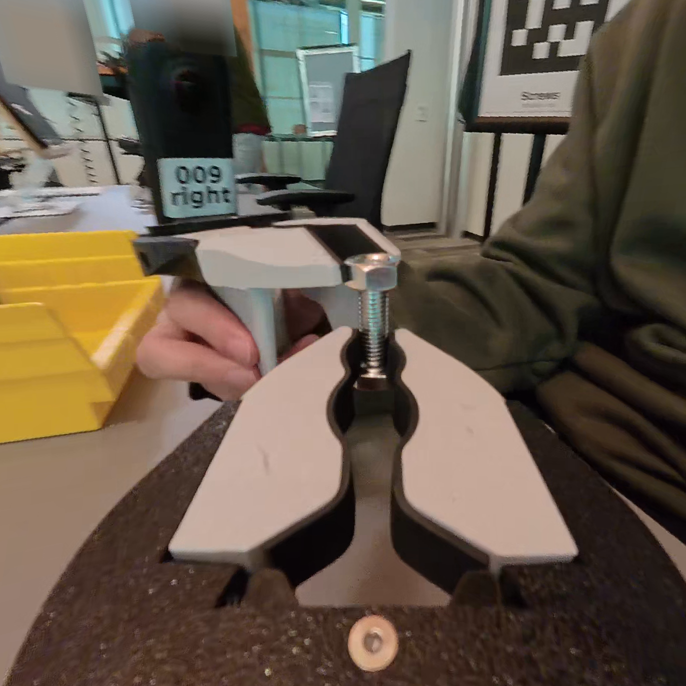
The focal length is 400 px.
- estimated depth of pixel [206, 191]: 23.6cm.
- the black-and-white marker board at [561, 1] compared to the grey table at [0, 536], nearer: The grey table.
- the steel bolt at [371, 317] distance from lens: 12.4cm.
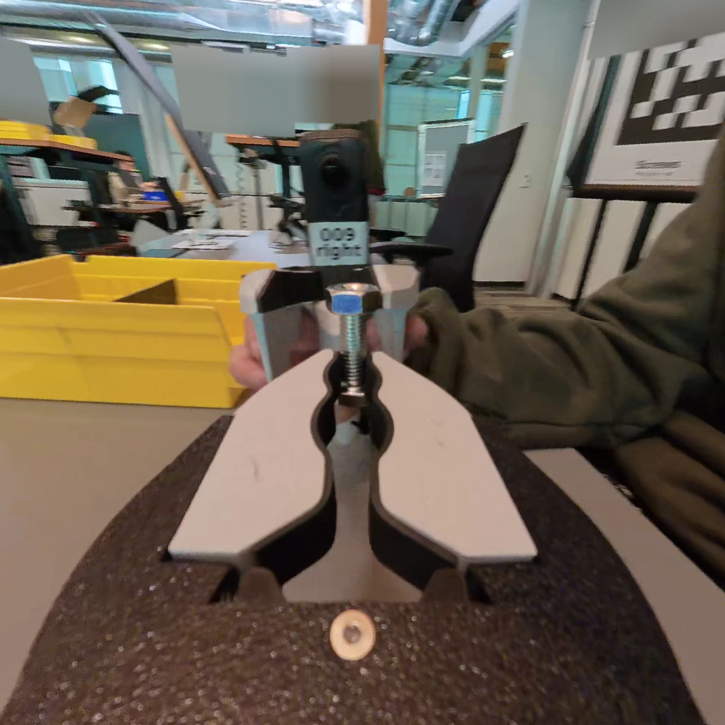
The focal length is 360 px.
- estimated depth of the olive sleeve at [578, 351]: 27.3cm.
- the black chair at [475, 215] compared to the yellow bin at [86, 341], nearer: The yellow bin.
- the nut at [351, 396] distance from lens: 12.8cm.
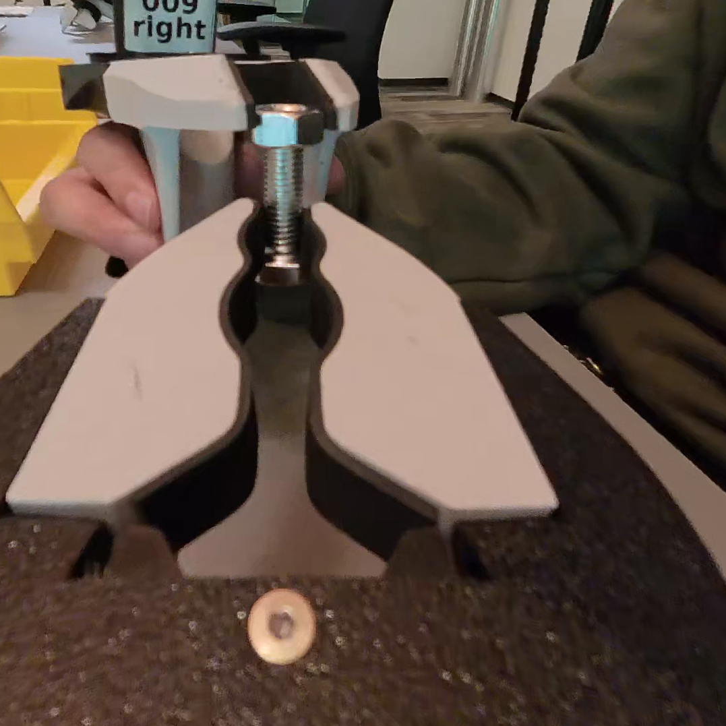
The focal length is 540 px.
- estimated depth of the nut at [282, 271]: 12.8cm.
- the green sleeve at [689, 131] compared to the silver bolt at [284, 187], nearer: The silver bolt.
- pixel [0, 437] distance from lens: 6.7cm.
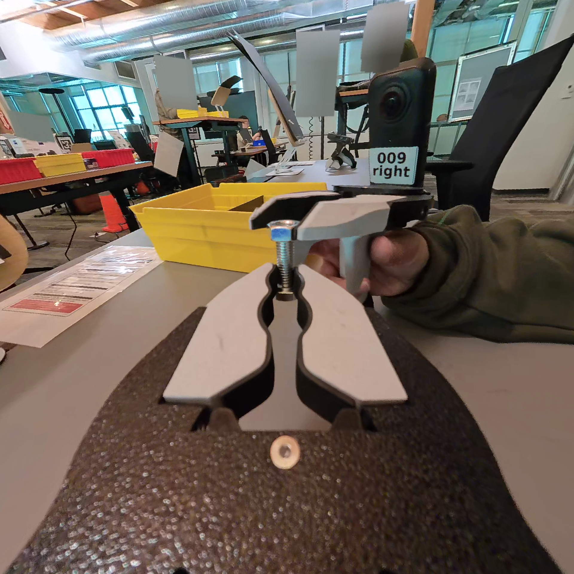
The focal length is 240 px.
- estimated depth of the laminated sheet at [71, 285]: 39.9cm.
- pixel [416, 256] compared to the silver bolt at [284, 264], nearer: The silver bolt at [284, 264].
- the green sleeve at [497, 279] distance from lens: 22.2cm.
